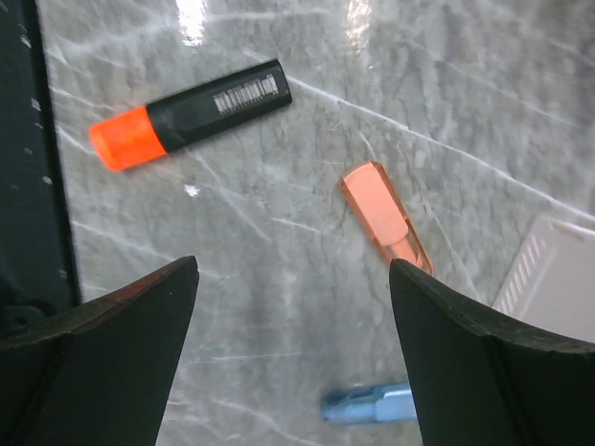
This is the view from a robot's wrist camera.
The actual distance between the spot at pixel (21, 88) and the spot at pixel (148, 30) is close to 7.5 cm.
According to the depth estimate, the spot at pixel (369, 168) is 20.6 cm from the camera.
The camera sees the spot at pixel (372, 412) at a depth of 25.5 cm.
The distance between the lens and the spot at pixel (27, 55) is 19.5 cm.
